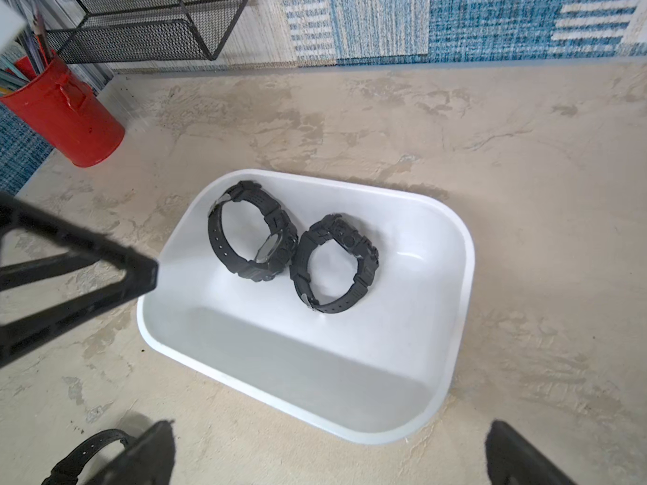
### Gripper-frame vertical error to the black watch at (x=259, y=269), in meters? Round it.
0.04 down

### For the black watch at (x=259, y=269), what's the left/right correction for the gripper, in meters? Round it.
0.06 left

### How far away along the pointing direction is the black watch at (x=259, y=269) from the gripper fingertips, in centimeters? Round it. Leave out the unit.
18

